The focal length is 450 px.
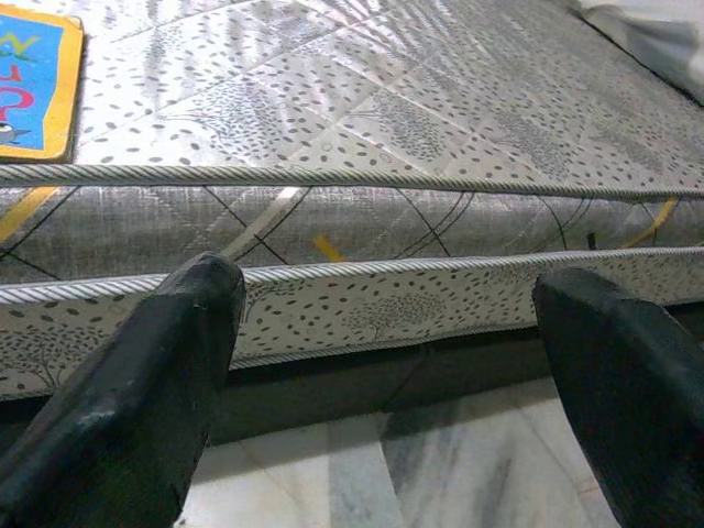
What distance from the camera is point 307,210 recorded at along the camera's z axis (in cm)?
32.2

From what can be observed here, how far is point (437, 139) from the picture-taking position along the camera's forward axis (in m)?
0.416

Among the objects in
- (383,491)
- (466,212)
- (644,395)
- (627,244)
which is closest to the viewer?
(644,395)

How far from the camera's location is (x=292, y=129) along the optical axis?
362 millimetres

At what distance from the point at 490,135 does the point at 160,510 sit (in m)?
0.450

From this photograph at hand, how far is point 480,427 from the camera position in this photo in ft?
2.392

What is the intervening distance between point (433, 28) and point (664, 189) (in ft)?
1.168

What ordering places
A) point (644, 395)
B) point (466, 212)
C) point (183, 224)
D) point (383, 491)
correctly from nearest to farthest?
point (644, 395) → point (183, 224) → point (466, 212) → point (383, 491)

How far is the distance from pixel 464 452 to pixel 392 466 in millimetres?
127

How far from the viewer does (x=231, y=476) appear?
1.854ft

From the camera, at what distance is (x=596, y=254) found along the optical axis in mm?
476

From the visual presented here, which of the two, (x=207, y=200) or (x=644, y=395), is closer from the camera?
(x=644, y=395)

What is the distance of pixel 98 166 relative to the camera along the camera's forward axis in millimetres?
272

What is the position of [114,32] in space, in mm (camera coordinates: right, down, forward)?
(-205, -194, 387)

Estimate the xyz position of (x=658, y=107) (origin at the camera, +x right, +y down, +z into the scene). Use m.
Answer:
(0.471, -0.232, 0.690)

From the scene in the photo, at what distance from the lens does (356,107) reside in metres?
0.413

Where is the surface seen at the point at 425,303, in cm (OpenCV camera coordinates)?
(7.1, 4.4, 43.6)

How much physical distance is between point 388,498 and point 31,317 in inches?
19.95

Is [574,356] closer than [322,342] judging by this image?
Yes

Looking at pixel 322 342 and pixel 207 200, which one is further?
pixel 322 342

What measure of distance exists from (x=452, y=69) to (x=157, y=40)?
325 mm

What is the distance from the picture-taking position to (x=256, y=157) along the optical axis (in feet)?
1.063

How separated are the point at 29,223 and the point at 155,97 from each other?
0.450 ft
